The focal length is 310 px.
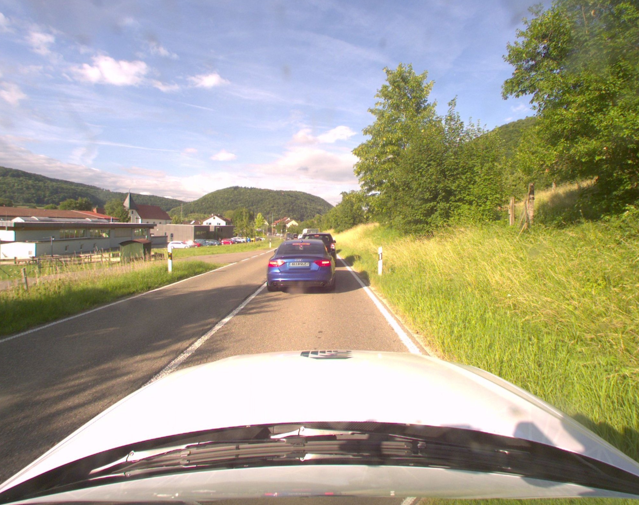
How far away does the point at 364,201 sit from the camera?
26830 mm

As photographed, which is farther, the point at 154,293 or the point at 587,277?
the point at 154,293

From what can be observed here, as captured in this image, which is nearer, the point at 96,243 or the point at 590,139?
the point at 590,139

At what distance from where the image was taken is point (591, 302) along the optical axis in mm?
4727

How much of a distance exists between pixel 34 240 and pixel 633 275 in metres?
62.2

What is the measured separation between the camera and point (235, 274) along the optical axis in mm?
12020

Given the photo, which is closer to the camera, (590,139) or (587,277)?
(587,277)

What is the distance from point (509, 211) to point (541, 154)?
860 centimetres

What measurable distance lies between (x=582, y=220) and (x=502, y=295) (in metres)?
5.56

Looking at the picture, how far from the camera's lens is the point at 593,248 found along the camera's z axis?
6.03 meters

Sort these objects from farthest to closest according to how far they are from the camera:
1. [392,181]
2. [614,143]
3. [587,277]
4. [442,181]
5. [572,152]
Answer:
[392,181]
[442,181]
[614,143]
[572,152]
[587,277]

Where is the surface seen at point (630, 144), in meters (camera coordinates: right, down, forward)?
(6.76, -2.33, 6.59)

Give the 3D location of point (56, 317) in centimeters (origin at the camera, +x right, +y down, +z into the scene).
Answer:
(-483, 117, 586)

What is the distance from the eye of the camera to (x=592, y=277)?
207 inches

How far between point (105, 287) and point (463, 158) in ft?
53.8

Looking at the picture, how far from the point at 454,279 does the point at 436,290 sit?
92 cm

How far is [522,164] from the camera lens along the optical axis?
23.8 feet

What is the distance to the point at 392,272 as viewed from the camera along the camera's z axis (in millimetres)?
11198

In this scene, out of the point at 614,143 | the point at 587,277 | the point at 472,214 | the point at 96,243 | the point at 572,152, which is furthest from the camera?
the point at 96,243

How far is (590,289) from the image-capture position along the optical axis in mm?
4957

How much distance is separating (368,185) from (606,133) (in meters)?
22.0

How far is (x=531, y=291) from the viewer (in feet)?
17.7

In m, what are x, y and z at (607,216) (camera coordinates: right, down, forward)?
(7.07, -0.87, 7.54)
